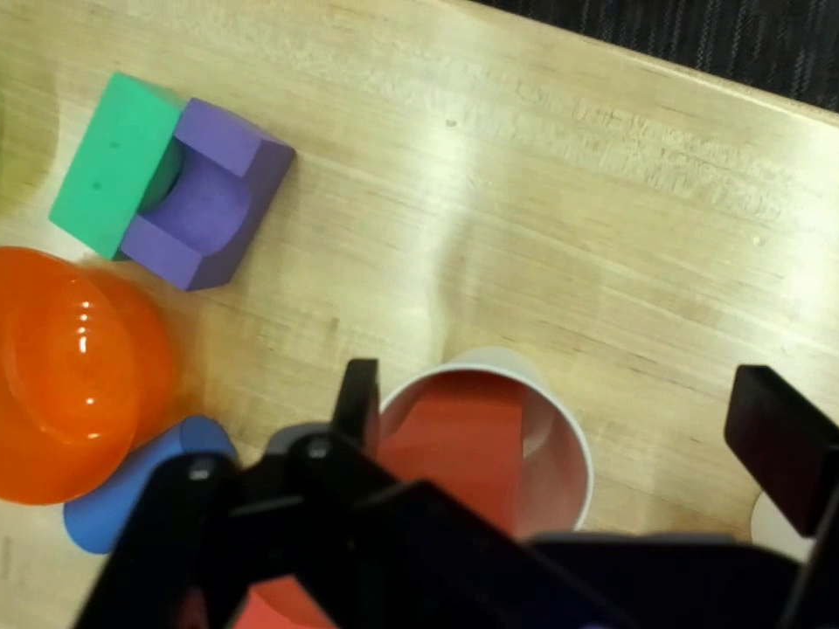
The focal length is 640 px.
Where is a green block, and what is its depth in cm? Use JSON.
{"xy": [120, 166], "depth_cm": 28.1}
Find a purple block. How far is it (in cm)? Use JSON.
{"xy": [210, 203], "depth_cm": 29.4}
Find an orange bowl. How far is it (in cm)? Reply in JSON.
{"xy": [36, 376], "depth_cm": 33.7}
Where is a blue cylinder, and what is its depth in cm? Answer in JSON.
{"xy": [114, 499], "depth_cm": 29.7}
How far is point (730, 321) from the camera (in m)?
0.28
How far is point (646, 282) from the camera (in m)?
0.29
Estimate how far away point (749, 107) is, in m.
0.27
